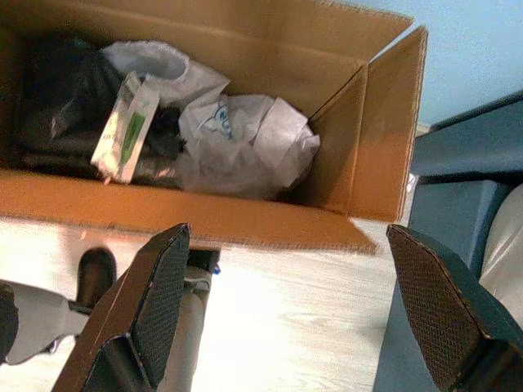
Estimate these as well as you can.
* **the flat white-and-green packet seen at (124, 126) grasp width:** 5.0 cm
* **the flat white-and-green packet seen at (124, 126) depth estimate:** 37.8 cm
